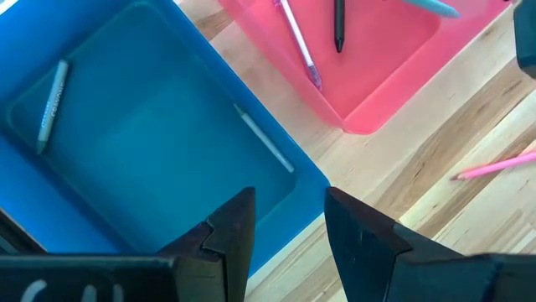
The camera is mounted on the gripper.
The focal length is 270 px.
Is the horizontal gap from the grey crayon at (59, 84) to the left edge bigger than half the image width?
no

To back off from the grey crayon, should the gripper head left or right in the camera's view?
right

